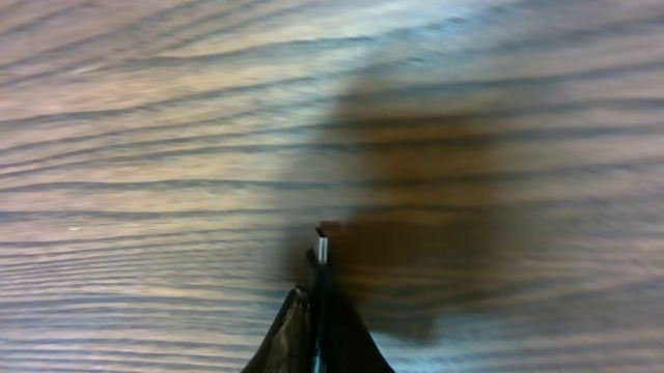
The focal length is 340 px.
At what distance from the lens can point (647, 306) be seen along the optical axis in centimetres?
8.2

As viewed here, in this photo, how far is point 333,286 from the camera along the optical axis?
94 millimetres

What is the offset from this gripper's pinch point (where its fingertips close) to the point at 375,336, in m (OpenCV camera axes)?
(0.013, 0.009, 0.003)

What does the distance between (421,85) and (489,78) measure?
1.5cm

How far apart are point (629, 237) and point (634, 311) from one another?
0.76 inches

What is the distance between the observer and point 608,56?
73mm

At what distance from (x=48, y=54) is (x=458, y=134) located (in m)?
0.121

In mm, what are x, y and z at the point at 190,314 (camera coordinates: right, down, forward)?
(-45, 42, 109)

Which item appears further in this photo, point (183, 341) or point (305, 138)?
point (183, 341)

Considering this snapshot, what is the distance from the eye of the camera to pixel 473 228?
0.283ft

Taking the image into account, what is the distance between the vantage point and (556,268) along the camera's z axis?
8.4cm

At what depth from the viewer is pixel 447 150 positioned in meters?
0.084

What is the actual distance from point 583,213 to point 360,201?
2.13 inches

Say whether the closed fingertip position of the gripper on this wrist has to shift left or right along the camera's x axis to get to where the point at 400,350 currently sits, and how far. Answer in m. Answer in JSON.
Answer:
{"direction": "right", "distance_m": 0.021}

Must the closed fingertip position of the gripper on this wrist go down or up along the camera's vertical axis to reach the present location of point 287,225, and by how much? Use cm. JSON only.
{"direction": "up", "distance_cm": 2.3}

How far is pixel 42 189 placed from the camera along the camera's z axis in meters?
0.111

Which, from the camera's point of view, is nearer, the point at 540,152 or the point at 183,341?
the point at 540,152

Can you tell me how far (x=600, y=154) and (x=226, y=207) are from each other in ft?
0.316

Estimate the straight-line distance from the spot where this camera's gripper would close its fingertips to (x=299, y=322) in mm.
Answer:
24

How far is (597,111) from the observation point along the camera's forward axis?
0.249 ft

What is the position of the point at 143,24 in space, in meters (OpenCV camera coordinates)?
(-0.052, -0.045, 0.093)

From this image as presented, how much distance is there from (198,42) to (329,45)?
36mm

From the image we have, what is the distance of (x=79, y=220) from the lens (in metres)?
0.111

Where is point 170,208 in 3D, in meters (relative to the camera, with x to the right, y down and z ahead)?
(-0.049, 0.007, 0.103)
